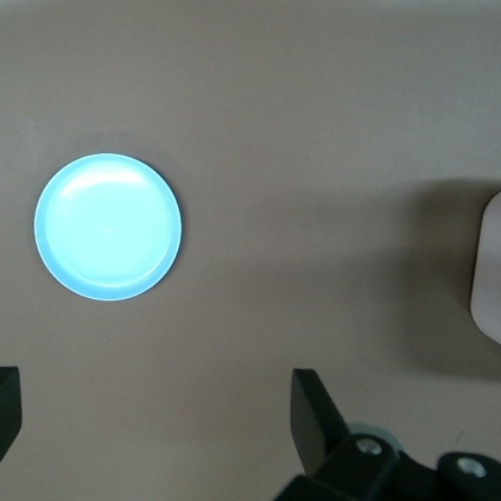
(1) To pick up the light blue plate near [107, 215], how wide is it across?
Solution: ~185 millimetres
